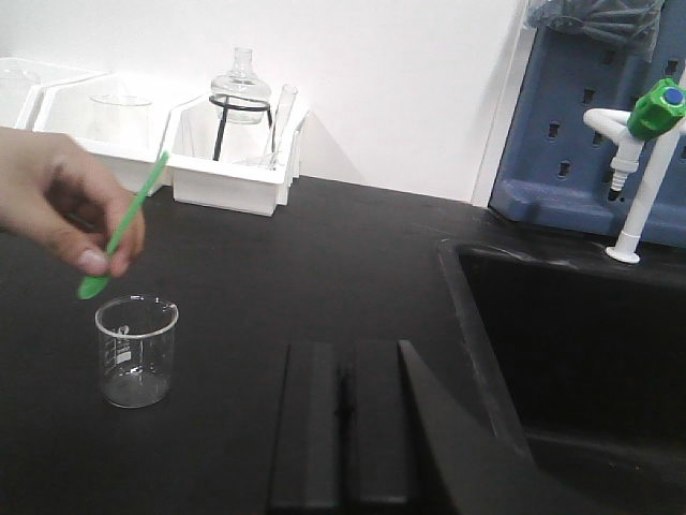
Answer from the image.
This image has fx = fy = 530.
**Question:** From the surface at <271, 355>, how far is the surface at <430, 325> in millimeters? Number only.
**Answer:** 165

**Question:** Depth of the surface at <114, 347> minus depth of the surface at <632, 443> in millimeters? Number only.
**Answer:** -451

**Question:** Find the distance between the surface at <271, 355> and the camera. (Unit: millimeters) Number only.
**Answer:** 423

